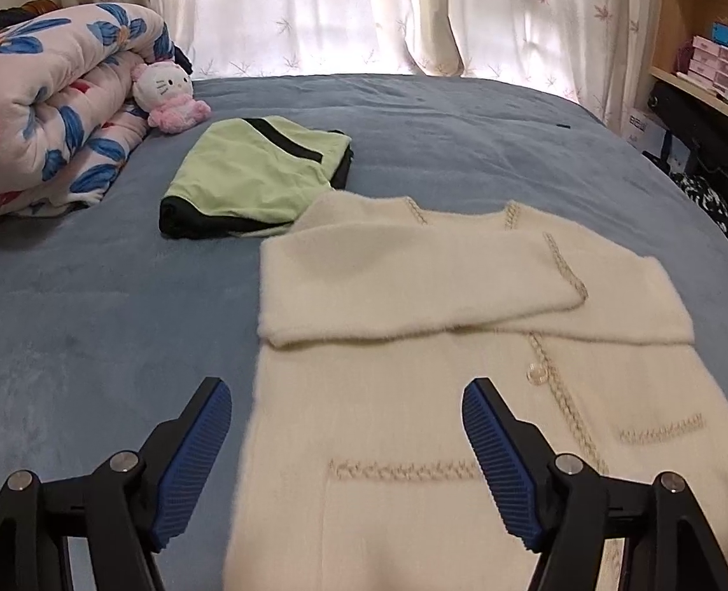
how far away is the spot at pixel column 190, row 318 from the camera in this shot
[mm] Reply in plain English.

The distance between the lens and the spot at pixel column 190, row 318 is 404 millimetres.

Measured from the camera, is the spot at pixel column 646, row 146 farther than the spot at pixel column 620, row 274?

yes

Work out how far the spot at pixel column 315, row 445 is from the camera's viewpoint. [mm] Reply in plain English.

The distance between the camera and the spot at pixel column 315, row 445 comes out to 287 millimetres.

